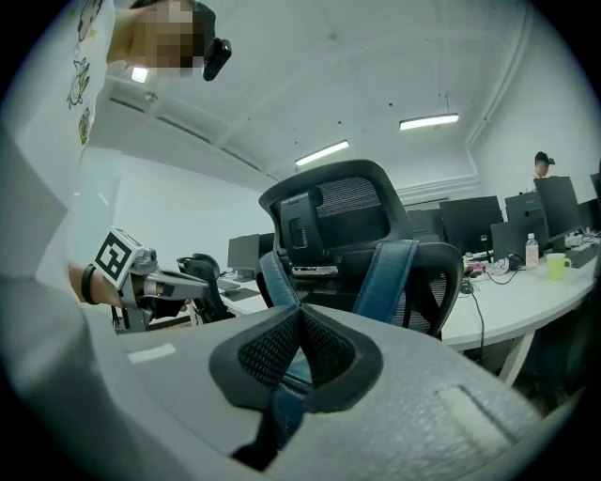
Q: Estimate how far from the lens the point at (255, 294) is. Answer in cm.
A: About 86.0 cm.
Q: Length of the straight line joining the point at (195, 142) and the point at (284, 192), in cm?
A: Straight line: 310.8 cm.
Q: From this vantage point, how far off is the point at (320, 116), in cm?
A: It's 211.2 cm away.
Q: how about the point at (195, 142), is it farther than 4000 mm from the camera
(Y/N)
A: N
